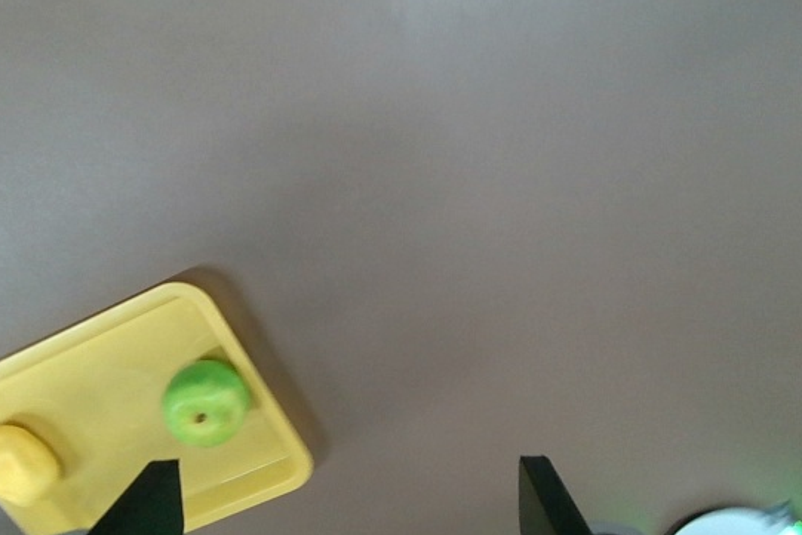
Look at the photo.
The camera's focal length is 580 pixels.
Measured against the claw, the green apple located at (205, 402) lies left.
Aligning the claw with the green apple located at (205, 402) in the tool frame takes 16 centimetres left and 12 centimetres down.
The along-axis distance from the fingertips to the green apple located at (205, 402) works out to 36 centimetres.
